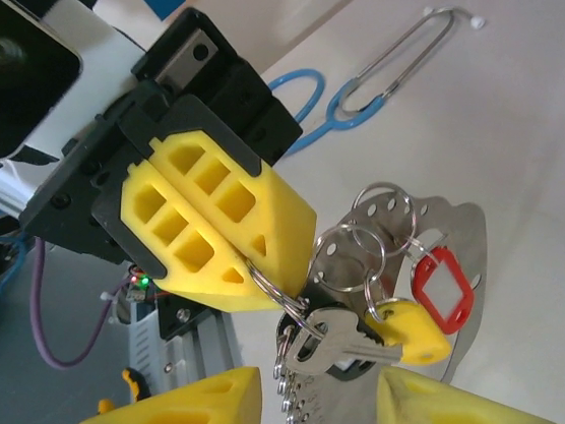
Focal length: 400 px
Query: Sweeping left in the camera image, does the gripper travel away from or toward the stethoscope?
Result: away from
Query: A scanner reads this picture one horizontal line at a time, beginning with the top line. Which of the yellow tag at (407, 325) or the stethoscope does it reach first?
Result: the stethoscope
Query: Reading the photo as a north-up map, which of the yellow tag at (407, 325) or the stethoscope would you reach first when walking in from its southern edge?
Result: the yellow tag
